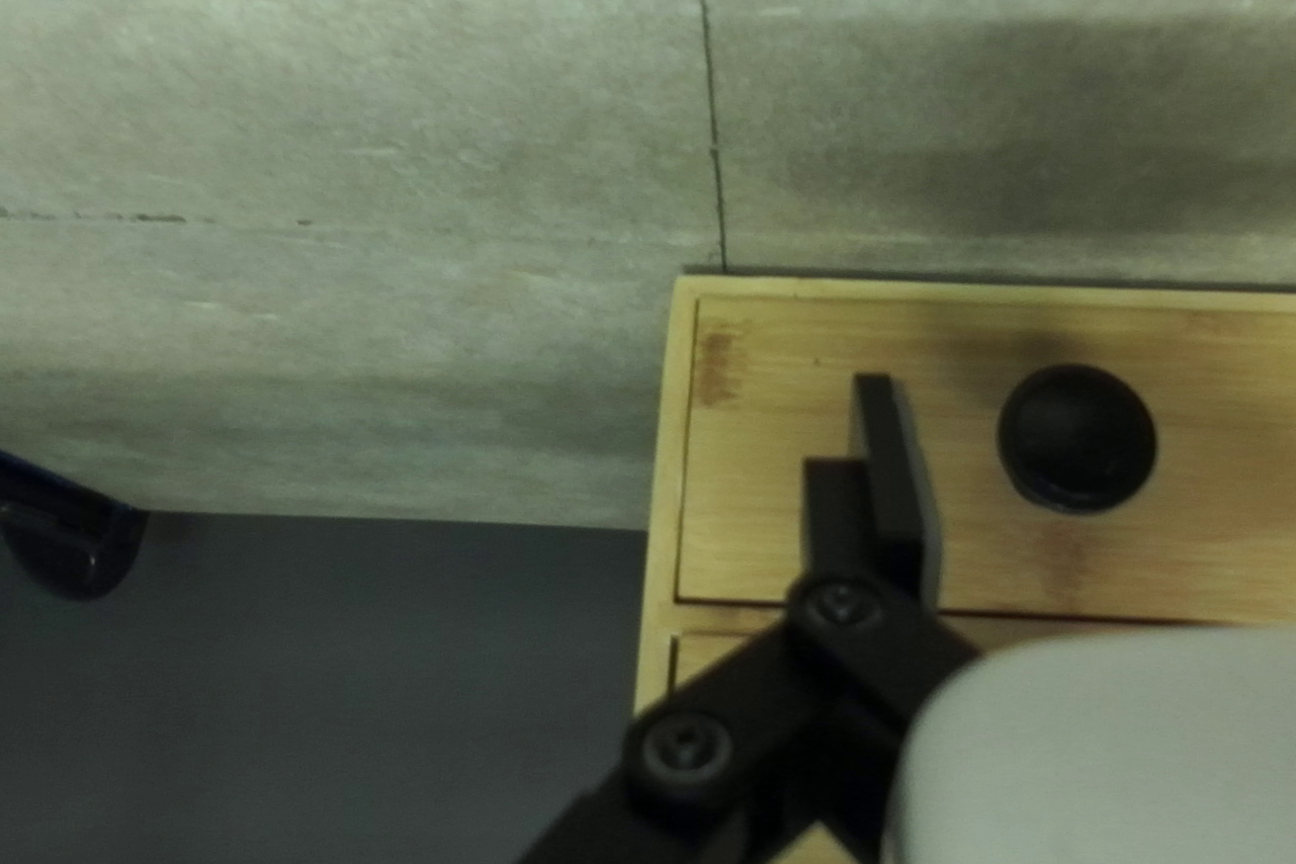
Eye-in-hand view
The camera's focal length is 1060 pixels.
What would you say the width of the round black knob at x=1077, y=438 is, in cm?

3.0cm.

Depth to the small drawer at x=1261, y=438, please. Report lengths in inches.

8.8in.

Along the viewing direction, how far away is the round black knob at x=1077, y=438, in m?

0.203m.

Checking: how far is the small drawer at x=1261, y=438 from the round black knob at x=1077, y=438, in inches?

2.0in.

